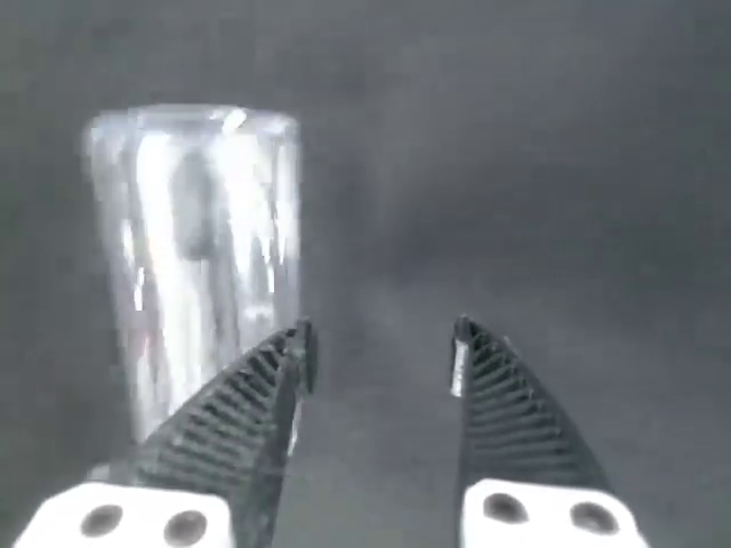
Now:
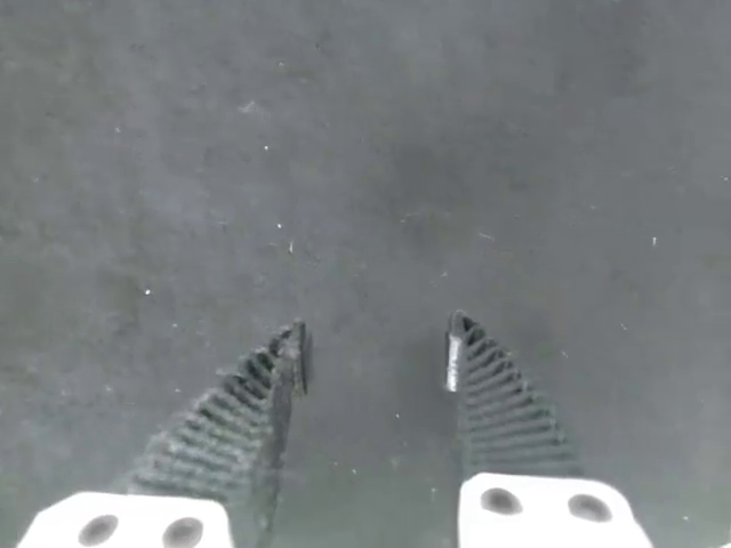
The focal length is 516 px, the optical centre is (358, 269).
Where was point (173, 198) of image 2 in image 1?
[651, 424]
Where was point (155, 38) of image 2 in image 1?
out of view
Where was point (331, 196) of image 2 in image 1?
out of view
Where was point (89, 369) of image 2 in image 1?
hidden
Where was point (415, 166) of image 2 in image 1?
out of view
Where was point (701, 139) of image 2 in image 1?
out of view
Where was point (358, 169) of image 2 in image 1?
out of view
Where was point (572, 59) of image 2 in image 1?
out of view
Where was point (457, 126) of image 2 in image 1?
out of view
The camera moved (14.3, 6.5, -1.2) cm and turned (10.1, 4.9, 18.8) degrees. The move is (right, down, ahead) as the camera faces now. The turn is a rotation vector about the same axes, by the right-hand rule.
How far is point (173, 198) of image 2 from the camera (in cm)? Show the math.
In image 1: (651, 424)
Lens distortion: small
With the camera's turn undone = (651, 424) rotated by (-10.1, -4.9, -18.8) degrees = (658, 418)
Shift in x = 658 − 173 = 485 px
Pixels from centre = 658 − 358 = 300 px
Depth = (focal length × move right − pixels from centre × move ahead) / shift = (516 × 14.3 − 300 × (-1.2)) / 485 = (7378.8 − (-360)) / 485 = 7738.8 / 485 = 16.0 cm
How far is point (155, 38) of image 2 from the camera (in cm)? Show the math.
In image 1: out of view, so can't triangulate
Depth by eye ≈ 15.2 cm
